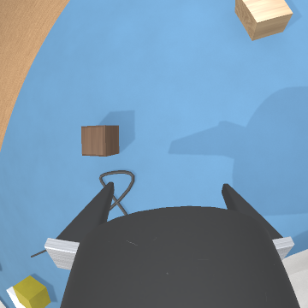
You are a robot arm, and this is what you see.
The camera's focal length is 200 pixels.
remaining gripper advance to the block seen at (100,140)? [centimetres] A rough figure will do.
Approximately 3 cm.
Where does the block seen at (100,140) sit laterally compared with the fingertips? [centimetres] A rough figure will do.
It comes to 5 cm left.
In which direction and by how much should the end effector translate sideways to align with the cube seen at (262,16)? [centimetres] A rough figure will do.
6 cm right, roughly.
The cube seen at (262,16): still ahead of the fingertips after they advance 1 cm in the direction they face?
Yep
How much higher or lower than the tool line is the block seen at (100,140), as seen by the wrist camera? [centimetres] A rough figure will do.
Jog 2 cm up.
